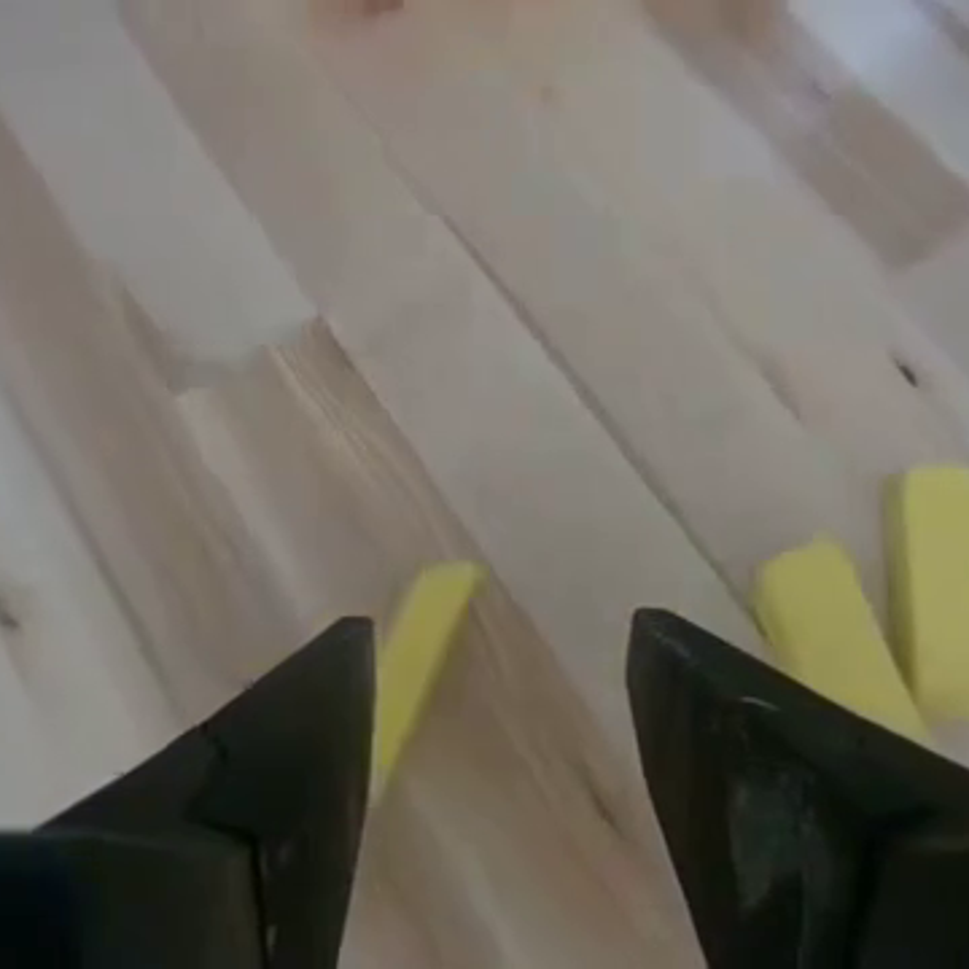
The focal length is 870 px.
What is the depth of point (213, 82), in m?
0.253
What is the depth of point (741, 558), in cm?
21.2
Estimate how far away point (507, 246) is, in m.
0.238
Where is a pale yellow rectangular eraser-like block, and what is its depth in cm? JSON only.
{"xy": [440, 593], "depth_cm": 19.8}
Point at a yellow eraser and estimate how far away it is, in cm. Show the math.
Pixel: (943, 534)
Edges: (935, 465), (960, 717)
Span in pixels = √((960 - 935)² + (717 - 465)²) = 253 px
Physical span ≈ 6.0 cm
Distance from the camera = focal length · physical span / span in pixels = 870 · 6.0 / 253 = 20.6 cm
